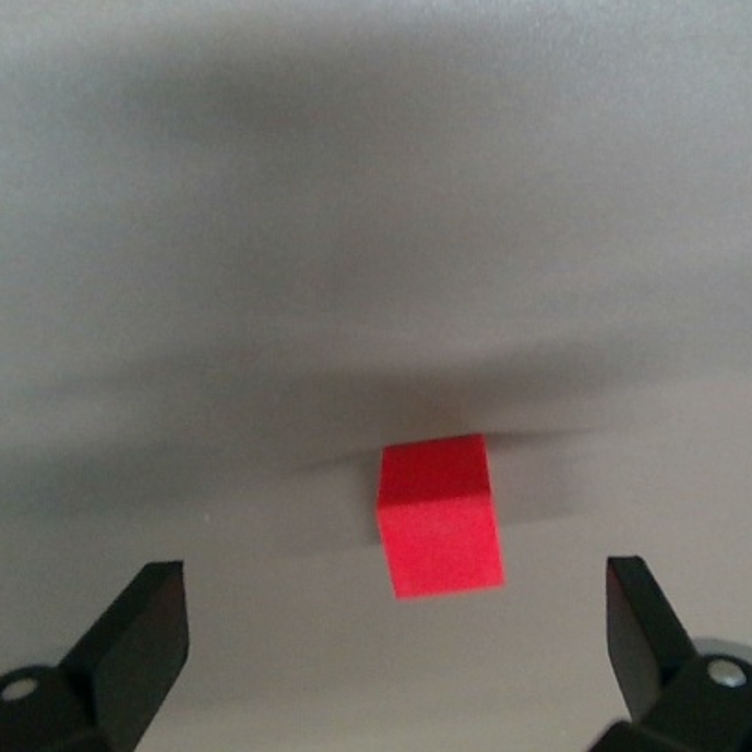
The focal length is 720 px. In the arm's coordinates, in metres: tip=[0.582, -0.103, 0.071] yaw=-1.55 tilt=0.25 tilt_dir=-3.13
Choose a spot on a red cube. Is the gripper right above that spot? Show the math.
Red cube: pixel (436, 521)
Spot straight below the gripper: (409, 408)
Error right in the picture ~ 0.010 m
Error up in the picture ~ -0.020 m
Picture right, in the arm's axes = (cos(yaw), sin(yaw)) = (cos(-1.55), sin(-1.55)) = (0.021, -1.000)
Picture up, in the arm's axes = (-sin(yaw), cos(yaw)) = (1.000, 0.021)
Move = error right * picture right + error up * picture up = 0.010 * (0.021, -1.000) + (-0.020) * (1.000, 0.021) = (-0.020, -0.010) m
New position = tip + move = (0.582, -0.103) + (-0.020, -0.010) = (0.562, -0.113) m
Distance to move = sqrt((-0.020)**2 + (-0.010)**2) = 0.022 m
Lined up (within 0.02 m)? 0.022 >= 0.02, so no
